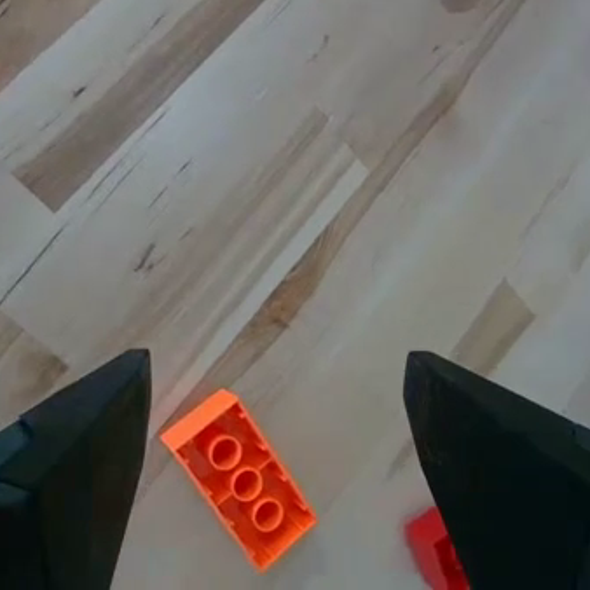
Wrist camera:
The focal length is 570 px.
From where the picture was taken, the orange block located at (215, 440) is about 215 millimetres away.
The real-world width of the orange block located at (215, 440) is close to 31 millimetres.
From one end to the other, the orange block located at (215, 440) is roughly 67 millimetres.
